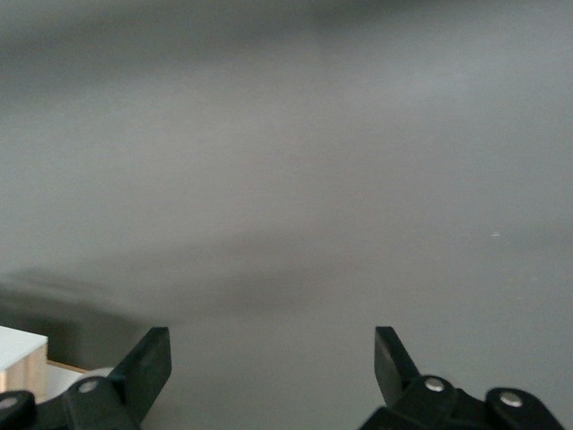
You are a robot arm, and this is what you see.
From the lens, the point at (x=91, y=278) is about 592 millimetres away.
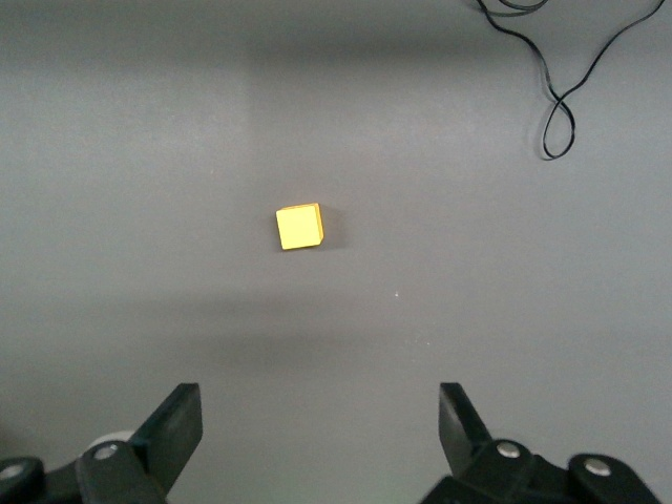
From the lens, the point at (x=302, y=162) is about 551 millimetres away.
